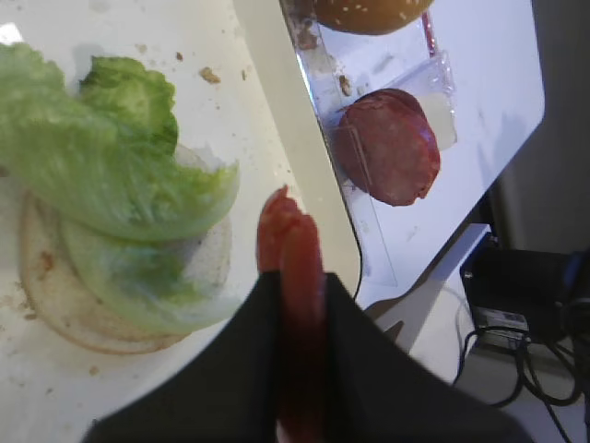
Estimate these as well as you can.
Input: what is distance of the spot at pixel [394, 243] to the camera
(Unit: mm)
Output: 350 mm or so.
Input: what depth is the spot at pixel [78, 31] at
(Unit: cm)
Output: Depth: 18.0 cm.
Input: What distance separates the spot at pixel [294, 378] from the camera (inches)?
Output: Maybe 3.8 in.
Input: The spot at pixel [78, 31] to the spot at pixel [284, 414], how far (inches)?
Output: Around 6.4 in.
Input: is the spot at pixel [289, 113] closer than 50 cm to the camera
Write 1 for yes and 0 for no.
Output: 1
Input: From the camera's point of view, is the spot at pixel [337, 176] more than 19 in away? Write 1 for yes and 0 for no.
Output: 0
